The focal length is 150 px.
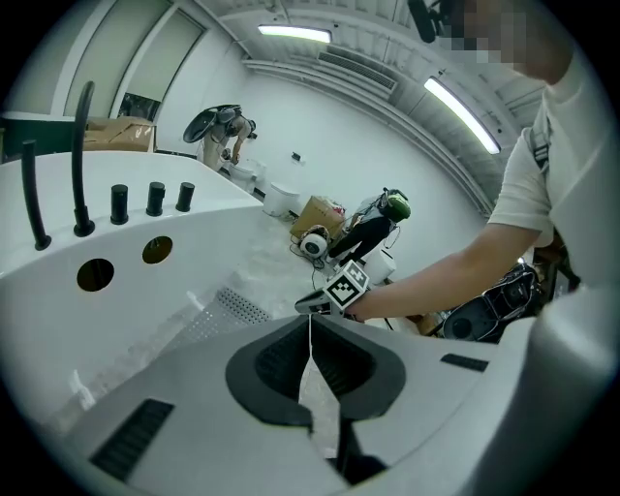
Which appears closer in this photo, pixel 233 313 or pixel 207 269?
pixel 207 269

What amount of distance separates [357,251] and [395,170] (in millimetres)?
1926

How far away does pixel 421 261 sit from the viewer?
2661 millimetres

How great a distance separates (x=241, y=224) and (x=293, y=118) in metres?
2.83

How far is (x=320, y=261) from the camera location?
1.96 m

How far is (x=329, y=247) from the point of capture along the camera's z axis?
2.07 m

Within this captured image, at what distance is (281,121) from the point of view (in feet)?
7.66

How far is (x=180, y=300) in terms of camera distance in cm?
55.0

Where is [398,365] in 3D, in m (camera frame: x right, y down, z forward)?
(0.038, 0.050, 0.046)

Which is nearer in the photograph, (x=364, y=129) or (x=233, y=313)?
(x=233, y=313)

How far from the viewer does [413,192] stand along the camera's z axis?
7.593ft

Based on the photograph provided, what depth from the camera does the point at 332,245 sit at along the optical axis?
201.4 cm

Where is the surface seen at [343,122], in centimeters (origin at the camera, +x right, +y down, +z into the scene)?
(61.7, -227.2, 216.7)

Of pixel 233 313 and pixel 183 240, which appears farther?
pixel 233 313

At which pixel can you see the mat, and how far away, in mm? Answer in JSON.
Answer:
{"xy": [230, 308], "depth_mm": 777}

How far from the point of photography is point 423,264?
8.770ft

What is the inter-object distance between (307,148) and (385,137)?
144.5 cm

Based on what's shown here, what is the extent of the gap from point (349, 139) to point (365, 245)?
83.26 inches
